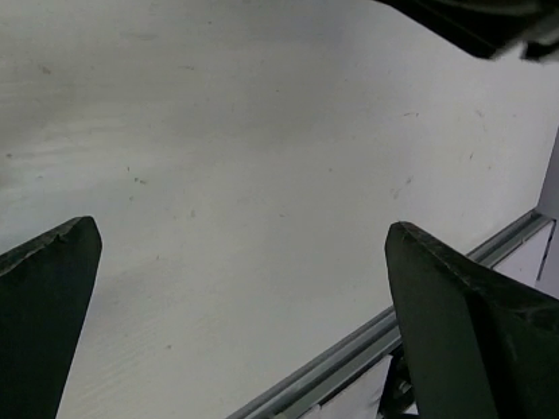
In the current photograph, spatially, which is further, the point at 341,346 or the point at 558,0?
the point at 341,346

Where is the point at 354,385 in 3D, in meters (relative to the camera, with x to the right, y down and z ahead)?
(0.057, 0.133, 0.411)

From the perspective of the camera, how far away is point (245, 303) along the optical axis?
277 mm

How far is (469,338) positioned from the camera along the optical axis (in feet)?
0.30

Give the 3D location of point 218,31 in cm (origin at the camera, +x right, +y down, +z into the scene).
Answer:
(-2.4, -7.0, 20.2)

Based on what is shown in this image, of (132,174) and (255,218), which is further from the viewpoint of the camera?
(255,218)

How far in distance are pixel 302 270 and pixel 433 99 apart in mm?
149

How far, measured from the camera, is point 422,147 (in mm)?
366

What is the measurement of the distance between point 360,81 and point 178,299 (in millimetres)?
149

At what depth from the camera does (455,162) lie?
417 mm

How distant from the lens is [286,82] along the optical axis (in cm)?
24.1

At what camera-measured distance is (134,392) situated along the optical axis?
23.9 cm

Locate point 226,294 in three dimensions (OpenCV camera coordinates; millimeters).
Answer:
(-26, 41, 263)

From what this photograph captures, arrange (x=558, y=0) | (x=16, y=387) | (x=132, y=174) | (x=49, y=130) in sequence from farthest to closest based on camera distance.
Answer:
(x=132, y=174)
(x=49, y=130)
(x=558, y=0)
(x=16, y=387)

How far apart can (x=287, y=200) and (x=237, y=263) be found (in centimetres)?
4.1

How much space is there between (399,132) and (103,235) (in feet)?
0.68

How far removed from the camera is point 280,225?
0.907 feet

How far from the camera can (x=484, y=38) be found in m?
0.20

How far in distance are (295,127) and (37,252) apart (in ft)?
0.54

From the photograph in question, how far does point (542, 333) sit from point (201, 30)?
0.16 meters

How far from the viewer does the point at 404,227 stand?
0.453 feet

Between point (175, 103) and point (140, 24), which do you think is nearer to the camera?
point (140, 24)

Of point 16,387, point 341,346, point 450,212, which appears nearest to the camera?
point 16,387
